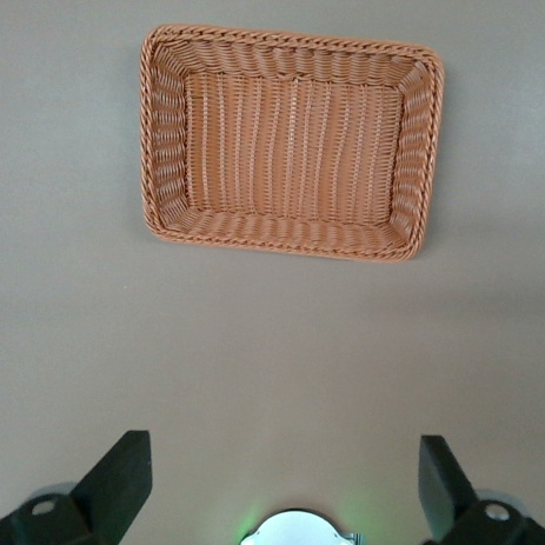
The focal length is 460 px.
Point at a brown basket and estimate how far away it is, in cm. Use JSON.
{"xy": [286, 147], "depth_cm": 58.6}
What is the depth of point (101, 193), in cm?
61.3
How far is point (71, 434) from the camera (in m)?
0.712
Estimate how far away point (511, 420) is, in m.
0.674
